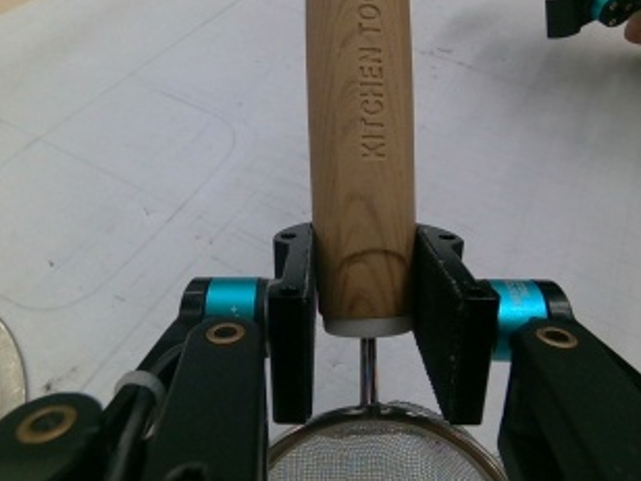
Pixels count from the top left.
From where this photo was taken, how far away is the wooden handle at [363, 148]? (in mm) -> Approximately 82 millimeters
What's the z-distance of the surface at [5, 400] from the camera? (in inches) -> Approximately 6.5 inches
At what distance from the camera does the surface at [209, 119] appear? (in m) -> Approximately 0.269 meters
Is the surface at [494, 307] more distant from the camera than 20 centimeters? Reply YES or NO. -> NO
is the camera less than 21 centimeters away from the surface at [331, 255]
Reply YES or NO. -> YES
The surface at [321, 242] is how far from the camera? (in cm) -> Approximately 8.7 centimeters
